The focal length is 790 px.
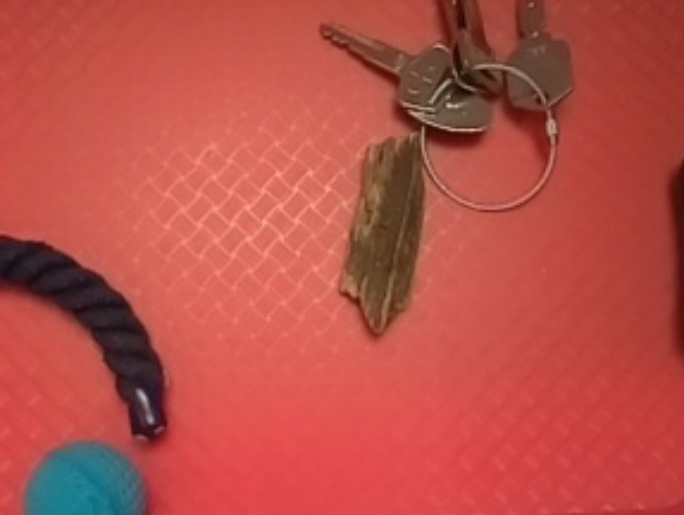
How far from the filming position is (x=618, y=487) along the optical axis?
0.28 m

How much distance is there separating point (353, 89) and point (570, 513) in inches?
6.78

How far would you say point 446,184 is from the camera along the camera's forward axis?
0.30 metres

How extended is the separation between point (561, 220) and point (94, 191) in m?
0.17

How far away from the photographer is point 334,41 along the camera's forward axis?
30.4 centimetres

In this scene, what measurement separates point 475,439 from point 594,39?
0.512ft

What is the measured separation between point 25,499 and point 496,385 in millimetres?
168

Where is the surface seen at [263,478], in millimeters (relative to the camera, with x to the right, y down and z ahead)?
(-27, 78, 273)

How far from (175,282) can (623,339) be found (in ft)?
0.54

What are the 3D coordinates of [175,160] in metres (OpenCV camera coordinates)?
(-0.061, -0.036, 0.290)

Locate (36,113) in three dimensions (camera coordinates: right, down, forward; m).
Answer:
(-0.113, -0.055, 0.288)

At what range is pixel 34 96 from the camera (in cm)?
28.9

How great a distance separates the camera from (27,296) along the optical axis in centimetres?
27.6

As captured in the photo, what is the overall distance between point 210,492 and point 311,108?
0.14 m

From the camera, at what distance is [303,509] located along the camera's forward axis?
10.72 inches

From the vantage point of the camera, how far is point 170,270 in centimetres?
28.3

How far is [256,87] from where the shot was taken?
29.8 centimetres

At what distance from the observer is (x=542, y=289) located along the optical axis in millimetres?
295
